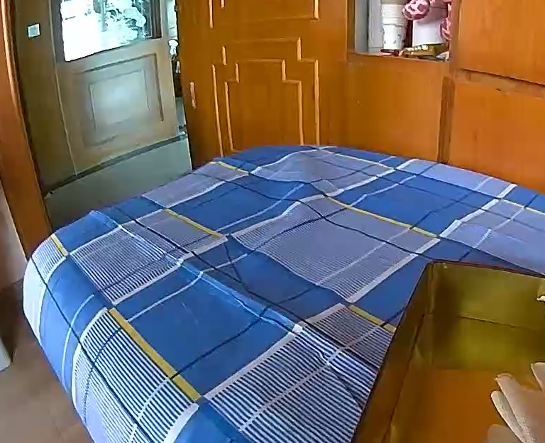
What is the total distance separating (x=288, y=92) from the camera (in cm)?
147.0

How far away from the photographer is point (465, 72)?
2.012ft

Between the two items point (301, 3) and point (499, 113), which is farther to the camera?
point (301, 3)

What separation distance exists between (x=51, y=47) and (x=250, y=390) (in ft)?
11.01

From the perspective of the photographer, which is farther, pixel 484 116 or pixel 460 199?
pixel 484 116

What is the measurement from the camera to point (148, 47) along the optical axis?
331.6 centimetres

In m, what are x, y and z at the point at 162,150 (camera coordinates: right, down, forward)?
(-0.913, -0.606, 3.499)

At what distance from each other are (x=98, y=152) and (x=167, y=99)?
73.2 centimetres

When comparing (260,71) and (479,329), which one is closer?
(479,329)

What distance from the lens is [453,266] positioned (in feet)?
1.05

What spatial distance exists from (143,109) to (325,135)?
2.50 meters

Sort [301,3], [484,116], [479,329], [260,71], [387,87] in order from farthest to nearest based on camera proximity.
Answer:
1. [260,71]
2. [301,3]
3. [387,87]
4. [484,116]
5. [479,329]

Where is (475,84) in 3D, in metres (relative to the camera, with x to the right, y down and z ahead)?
(0.297, -0.230, 0.605)

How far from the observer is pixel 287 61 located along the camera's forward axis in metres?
1.43

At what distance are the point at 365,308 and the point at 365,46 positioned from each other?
1.14 meters

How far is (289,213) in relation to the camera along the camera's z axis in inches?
21.45

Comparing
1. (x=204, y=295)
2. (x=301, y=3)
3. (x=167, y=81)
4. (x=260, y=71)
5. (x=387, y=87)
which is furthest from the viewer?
(x=167, y=81)

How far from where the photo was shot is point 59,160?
308.8 centimetres

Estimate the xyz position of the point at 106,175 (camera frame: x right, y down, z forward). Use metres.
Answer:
(-1.278, -0.403, 3.181)

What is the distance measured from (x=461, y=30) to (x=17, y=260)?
1625mm

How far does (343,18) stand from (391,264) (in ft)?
3.43

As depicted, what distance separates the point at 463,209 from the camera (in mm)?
519

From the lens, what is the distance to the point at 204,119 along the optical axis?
6.258ft
